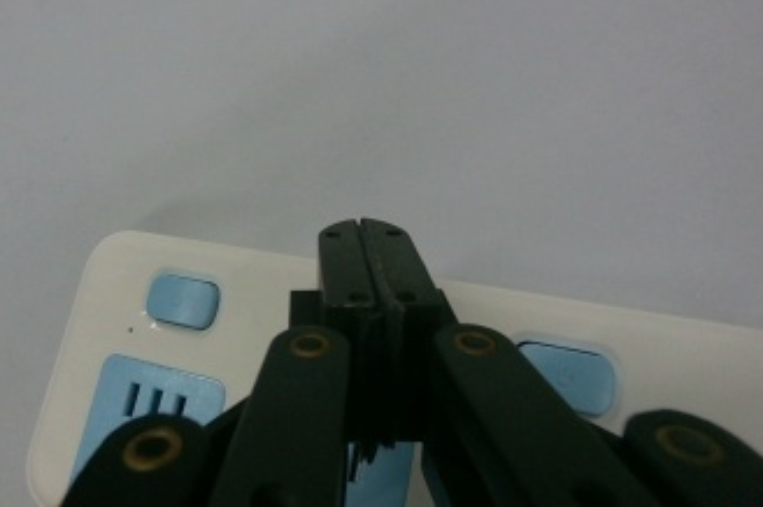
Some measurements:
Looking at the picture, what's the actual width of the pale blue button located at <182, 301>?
12 mm wide.

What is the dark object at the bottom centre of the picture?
It is a black mechanical gripper with its jaws closed.

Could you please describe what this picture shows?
The picture shows a closed black robotic gripper above a white, rounded-corner object resembling a power strip with light blue parts, resting on a plain grey surface.

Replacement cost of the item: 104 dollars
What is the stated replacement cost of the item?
The stated replacement cost is 104 dollars.

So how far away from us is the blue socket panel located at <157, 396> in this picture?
Depth: 119 mm.

